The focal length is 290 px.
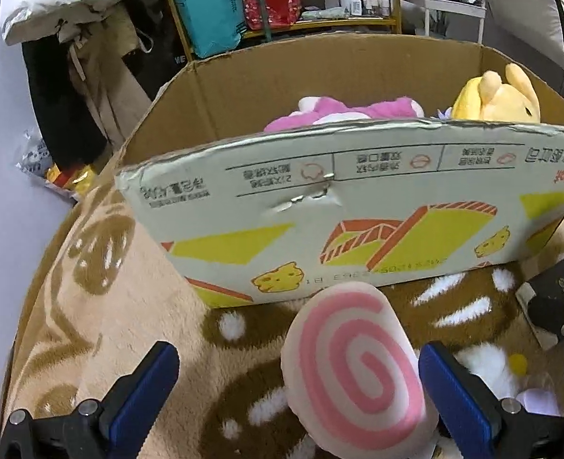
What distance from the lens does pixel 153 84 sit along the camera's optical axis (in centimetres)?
85.7

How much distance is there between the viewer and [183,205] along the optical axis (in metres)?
0.104

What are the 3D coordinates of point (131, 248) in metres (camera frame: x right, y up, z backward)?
(-0.135, -0.014, -0.239)

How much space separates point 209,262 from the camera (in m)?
0.132

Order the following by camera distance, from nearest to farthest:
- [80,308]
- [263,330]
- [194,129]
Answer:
[263,330], [194,129], [80,308]

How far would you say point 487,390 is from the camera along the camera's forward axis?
60mm

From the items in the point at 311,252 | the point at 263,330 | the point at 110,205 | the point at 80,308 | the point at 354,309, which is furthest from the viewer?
the point at 110,205

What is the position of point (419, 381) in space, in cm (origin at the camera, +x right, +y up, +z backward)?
(5.2, -5.7, -9.2)

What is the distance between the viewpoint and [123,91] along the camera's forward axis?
0.760 metres

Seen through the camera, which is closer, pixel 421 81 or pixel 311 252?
pixel 311 252

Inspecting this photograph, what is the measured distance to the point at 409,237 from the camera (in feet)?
0.421

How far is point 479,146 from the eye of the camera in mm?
87

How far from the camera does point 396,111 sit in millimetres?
173

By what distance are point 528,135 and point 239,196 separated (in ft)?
0.380

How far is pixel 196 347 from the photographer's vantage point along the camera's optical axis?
0.164 m

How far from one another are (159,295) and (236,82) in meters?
0.166

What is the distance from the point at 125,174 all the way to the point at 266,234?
0.061 metres

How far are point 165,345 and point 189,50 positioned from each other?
37.02 inches

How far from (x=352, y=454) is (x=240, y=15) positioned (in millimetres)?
967

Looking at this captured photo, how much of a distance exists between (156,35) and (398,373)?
3.678 feet

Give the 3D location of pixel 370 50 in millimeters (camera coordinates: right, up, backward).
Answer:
(63, 135, -183)

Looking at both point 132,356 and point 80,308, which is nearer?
point 132,356

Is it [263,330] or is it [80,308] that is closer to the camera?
[263,330]
